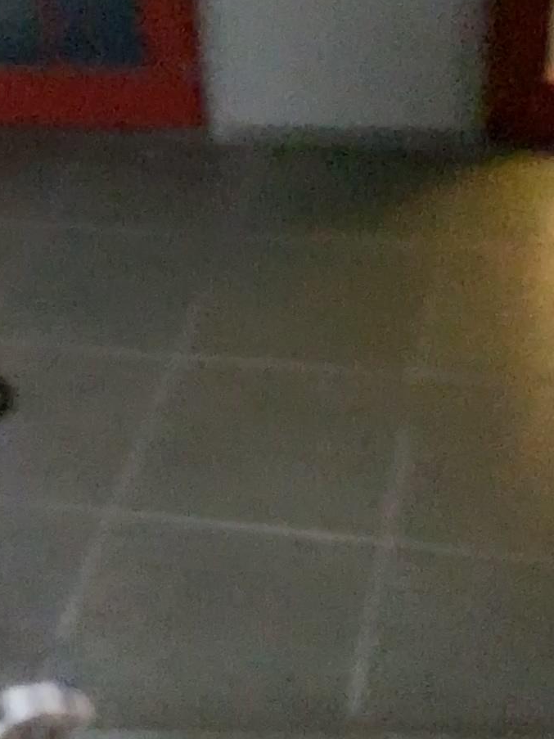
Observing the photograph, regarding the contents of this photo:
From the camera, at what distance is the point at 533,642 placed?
10.1 feet

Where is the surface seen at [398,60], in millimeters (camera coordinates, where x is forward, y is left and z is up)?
(4713, -432, 1100)

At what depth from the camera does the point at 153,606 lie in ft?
10.6

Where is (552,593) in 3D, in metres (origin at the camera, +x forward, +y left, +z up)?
(3.18, -0.65, -0.53)

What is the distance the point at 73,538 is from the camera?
3.44m

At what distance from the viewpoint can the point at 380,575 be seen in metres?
3.27

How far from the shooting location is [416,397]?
3778mm

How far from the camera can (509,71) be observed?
15.3ft

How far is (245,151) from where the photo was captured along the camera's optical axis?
16.2 feet

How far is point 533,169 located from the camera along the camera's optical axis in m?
4.70

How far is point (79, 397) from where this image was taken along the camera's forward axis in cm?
389
